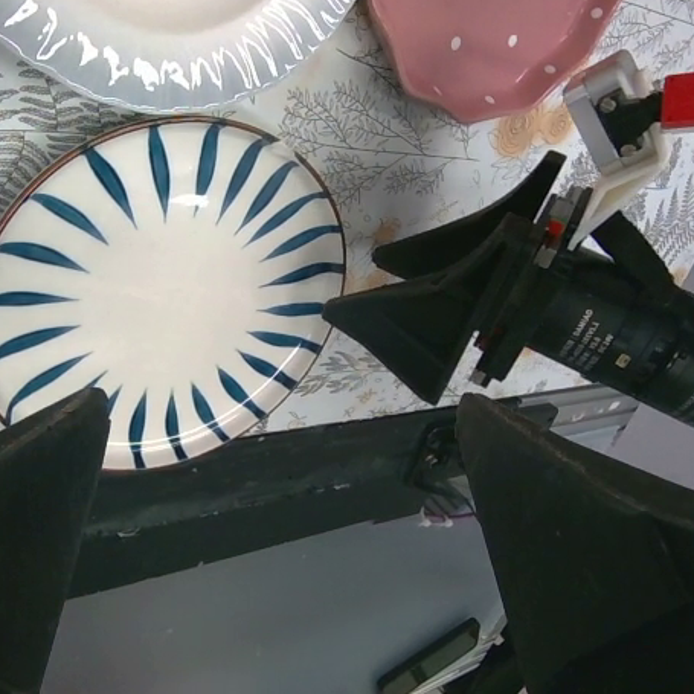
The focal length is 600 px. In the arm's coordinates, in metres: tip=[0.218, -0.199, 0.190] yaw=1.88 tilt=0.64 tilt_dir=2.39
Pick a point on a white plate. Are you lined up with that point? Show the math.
White plate: pixel (157, 37)
Where the gripper would land if lowered vertically: (84, 204)
Offset right in the picture: about 0.032 m
Offset up in the picture: about 0.067 m
Picture right, in the arm's axes = (cos(yaw), sin(yaw)) = (cos(1.88), sin(1.88)) = (-0.304, 0.953)
Picture up, in the arm's axes = (-sin(yaw), cos(yaw)) = (-0.953, -0.304)
Move = offset right * picture right + offset up * picture up = 0.032 * (-0.304, 0.953) + 0.067 * (-0.953, -0.304) = (-0.074, 0.010) m
New position = tip + move = (0.218, -0.199) + (-0.074, 0.010) = (0.144, -0.189) m
Length of the move = sqrt((-0.074)^2 + 0.010^2) = 0.075 m
Lined up (within 0.02 m)? 0.075 >= 0.02, so no
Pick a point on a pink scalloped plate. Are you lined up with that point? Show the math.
Pink scalloped plate: pixel (484, 37)
Where the gripper would land if lowered vertically: (84, 204)
Offset right in the picture: about 0.230 m
Offset up in the picture: about 0.054 m
Picture right, in the arm's axes = (cos(yaw), sin(yaw)) = (cos(1.88), sin(1.88)) = (-0.304, 0.953)
Picture up, in the arm's axes = (-sin(yaw), cos(yaw)) = (-0.953, -0.304)
Move = offset right * picture right + offset up * picture up = 0.230 * (-0.304, 0.953) + 0.054 * (-0.953, -0.304) = (-0.121, 0.203) m
New position = tip + move = (0.218, -0.199) + (-0.121, 0.203) = (0.097, 0.004) m
Length of the move = sqrt((-0.121)^2 + 0.203^2) = 0.236 m
Lined up (within 0.02 m)? 0.236 >= 0.02, so no
